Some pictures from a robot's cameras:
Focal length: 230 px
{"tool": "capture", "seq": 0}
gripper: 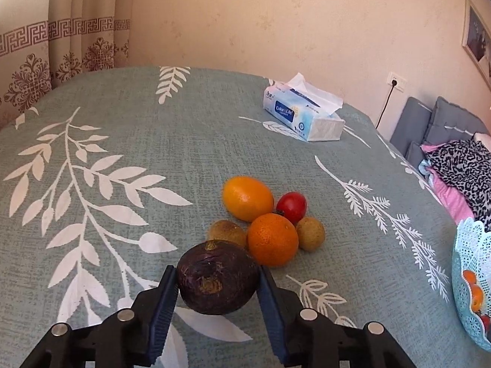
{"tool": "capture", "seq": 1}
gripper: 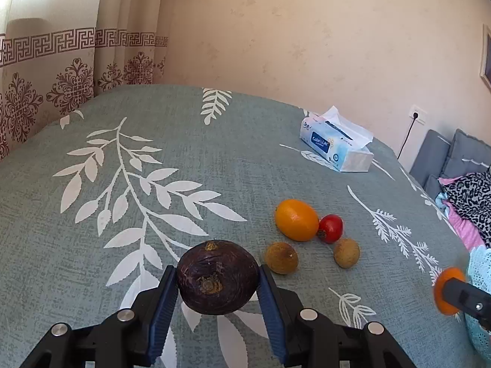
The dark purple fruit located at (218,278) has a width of 4.2 centimetres.
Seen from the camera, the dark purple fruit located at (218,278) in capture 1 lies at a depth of 10.6 centimetres.
